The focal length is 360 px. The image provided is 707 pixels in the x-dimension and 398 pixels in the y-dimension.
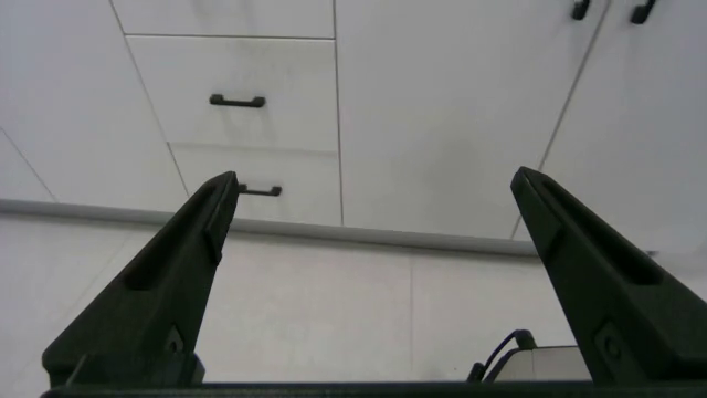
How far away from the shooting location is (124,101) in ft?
2.284

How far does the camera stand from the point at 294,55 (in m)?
0.600

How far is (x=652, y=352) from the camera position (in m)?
0.073

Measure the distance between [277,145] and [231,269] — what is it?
0.353 meters

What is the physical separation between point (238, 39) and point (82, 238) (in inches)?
29.12

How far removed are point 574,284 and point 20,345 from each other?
1039mm

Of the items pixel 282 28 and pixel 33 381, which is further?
pixel 33 381

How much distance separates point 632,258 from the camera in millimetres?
89

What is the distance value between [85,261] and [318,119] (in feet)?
2.371

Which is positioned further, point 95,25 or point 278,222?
point 278,222

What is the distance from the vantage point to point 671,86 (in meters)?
0.564

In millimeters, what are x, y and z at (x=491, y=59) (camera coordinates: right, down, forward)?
(221, -228, 567)

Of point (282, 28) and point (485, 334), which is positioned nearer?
point (282, 28)

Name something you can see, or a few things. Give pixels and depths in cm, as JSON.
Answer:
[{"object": "floor", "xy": [330, 299], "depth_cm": 82.3}]

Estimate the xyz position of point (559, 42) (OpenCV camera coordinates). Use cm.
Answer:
(31.5, -24.3, 54.0)

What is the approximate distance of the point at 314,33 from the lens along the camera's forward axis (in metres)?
0.574

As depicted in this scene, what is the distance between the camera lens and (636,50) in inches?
21.09

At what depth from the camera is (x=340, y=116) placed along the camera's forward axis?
660 mm
